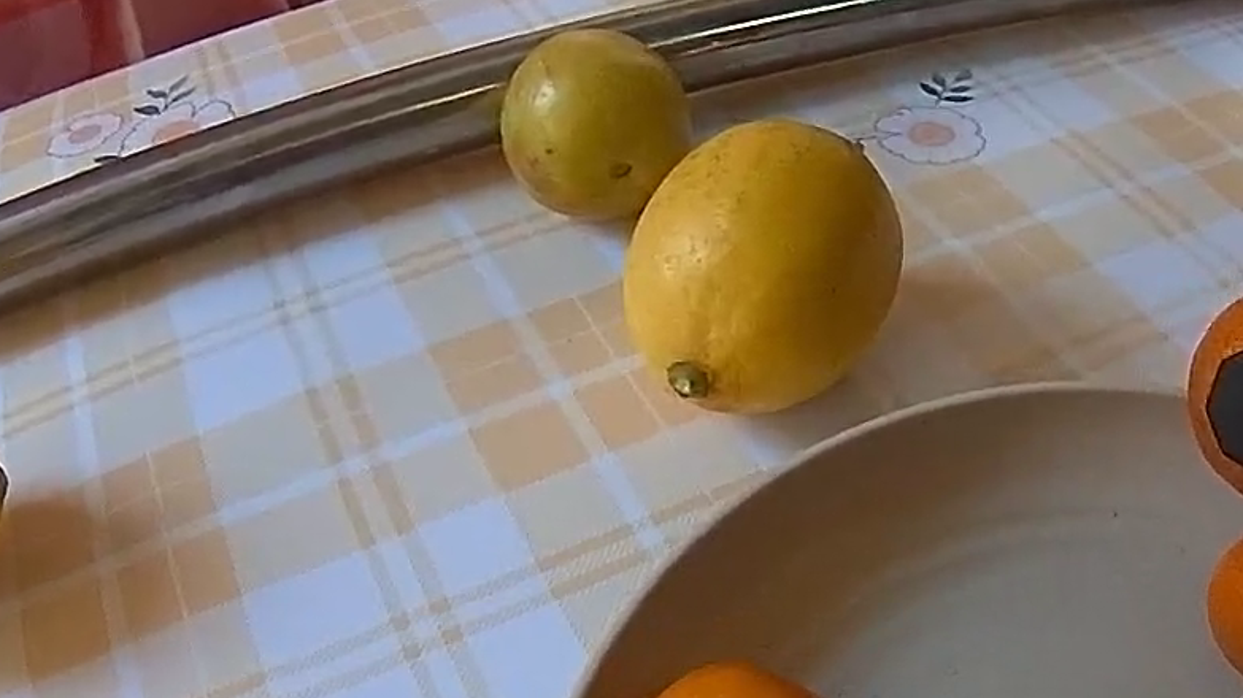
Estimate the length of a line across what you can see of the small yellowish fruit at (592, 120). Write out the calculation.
Real size ≈ 4.5 cm
Endpoints: (533, 197), (648, 49)
Apparent size = √((648 − 533)² + (197 − 49)²) = 187 px
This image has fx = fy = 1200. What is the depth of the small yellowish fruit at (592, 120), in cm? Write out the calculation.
Distance = focal length × real size / apparent size = 1200 × 4.5 / 187 = 28.9 cm
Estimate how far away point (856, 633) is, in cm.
20.7
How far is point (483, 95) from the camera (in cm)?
29.9
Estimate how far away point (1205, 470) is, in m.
0.22
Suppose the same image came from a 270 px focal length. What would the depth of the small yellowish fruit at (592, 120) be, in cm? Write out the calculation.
Distance = focal length × real size / apparent size = 270 × 4.5 / 187 = 6.5 cm
